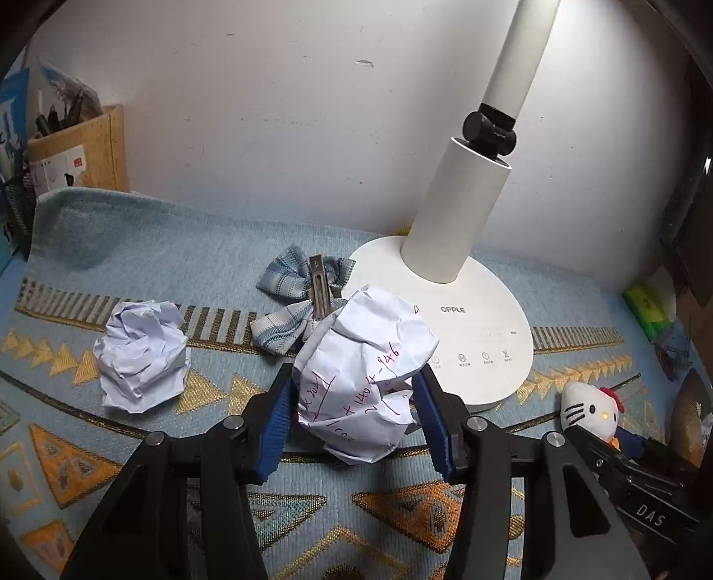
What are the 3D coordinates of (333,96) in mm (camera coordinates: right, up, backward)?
(-17, 144, -169)

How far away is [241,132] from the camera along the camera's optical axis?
0.177 meters

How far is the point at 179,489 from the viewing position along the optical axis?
51 millimetres

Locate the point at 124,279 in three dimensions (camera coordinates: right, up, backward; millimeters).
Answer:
(-169, 9, -150)

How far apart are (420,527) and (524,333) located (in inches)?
6.20

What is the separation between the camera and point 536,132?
0.188 metres

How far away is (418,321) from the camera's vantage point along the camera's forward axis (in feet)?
0.328

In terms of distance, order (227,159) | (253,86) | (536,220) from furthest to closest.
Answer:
(536,220) > (227,159) > (253,86)

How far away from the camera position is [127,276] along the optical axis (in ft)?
0.500

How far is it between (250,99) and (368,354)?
0.197 m

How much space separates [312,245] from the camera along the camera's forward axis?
221 millimetres

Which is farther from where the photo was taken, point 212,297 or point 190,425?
point 212,297

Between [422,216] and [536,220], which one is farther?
[536,220]

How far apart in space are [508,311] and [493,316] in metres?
0.022

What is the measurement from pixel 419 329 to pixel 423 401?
0.086 feet

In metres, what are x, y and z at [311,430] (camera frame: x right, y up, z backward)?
(-0.016, -0.051, -0.091)

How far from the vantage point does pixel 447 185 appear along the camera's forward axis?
15.9cm

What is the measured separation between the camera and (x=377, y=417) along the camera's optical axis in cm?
8.4

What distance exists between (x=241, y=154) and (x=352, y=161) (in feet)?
0.295

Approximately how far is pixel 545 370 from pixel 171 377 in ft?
0.841

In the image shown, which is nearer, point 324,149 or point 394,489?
point 394,489

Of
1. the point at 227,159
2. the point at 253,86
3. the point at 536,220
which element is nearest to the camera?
the point at 253,86

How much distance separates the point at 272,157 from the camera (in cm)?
19.7
